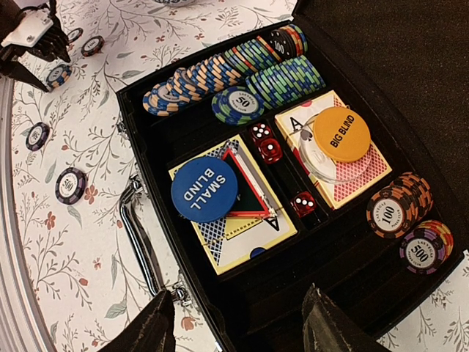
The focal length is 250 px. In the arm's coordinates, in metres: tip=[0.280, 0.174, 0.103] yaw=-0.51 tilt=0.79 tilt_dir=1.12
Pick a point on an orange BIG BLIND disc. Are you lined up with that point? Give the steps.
Orange BIG BLIND disc: at (342, 136)
Spot straight below the gripper: (247, 284)
Offset right in the image ≈ 0.078 m
Offset up in the image ≈ 0.103 m
Image right, in the arm's axes = (cos(yaw), sin(yaw)) = (cos(-0.51), sin(-0.51)) = (0.873, -0.488)
Image up, in the arm's axes = (-sin(yaw), cos(yaw)) = (0.488, 0.873)
Move = offset right × image right + offset up × image up = 0.078 × (0.873, -0.488) + 0.103 × (0.488, 0.873) = (0.118, 0.052) m
Target = tip + move = (0.280, 0.174) + (0.118, 0.052) = (0.398, 0.226) m
Length of the move = √(0.118² + 0.052²) = 0.129 m
Lined up (within 0.02 m)? 0.129 ≥ 0.02, so no
